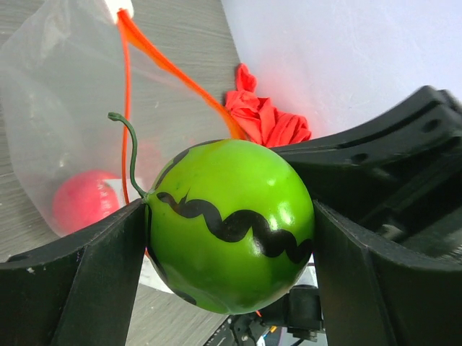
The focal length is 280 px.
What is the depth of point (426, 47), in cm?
57.7
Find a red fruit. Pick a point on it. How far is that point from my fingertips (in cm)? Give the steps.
Where the fingertips would meet: pixel (227, 206), depth ≈ 14.9 cm
Red fruit: pixel (84, 200), depth ≈ 29.5 cm
Forward = object depth − fingertip depth = 29.5 − 14.9 = 14.6 cm
Right of the fingertips ≈ -15.2 cm
Down from the fingertips ≈ 1.0 cm
Distance = √(forward² + right² + down²) = √(14.6² + (-15.2)² + 1.0²) = 21.1 cm
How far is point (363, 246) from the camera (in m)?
0.086
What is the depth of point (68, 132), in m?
0.355
